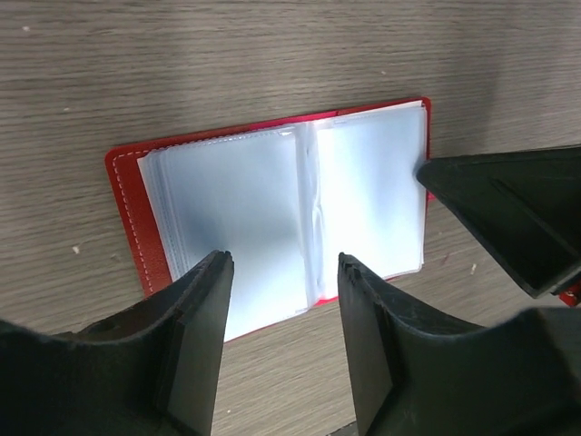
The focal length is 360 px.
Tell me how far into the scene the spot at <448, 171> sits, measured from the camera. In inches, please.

Roughly 6.9 in.

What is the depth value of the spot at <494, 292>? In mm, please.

I'd estimate 281 mm.

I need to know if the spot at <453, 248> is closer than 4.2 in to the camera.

no

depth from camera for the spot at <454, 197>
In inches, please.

6.9 in or so.

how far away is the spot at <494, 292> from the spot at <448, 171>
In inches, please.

Looks like 6.2 in.

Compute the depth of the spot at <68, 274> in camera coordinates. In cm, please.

14.1 cm, roughly.

